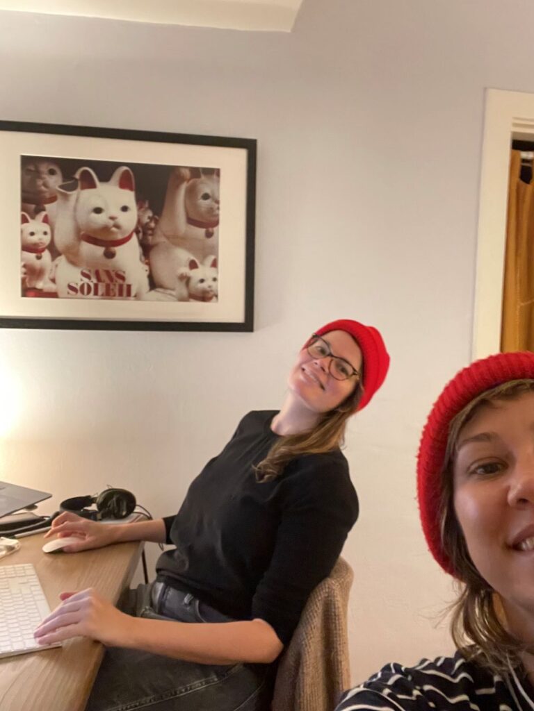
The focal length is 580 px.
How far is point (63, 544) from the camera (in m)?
1.36
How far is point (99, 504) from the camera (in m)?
1.62
